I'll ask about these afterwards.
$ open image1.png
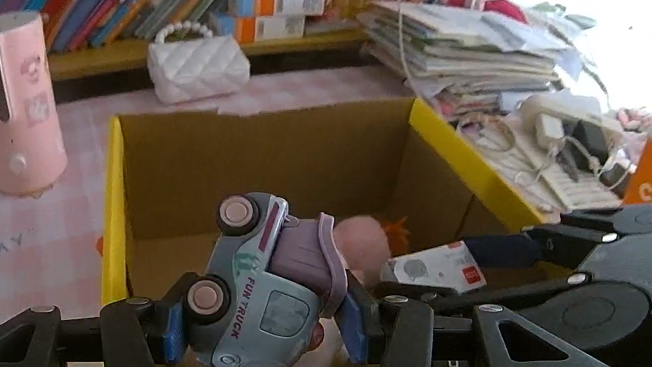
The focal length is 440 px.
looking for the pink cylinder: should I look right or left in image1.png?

left

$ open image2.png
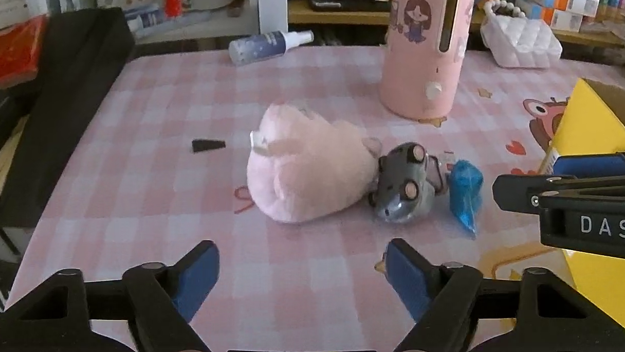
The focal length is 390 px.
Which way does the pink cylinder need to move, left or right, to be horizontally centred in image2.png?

left

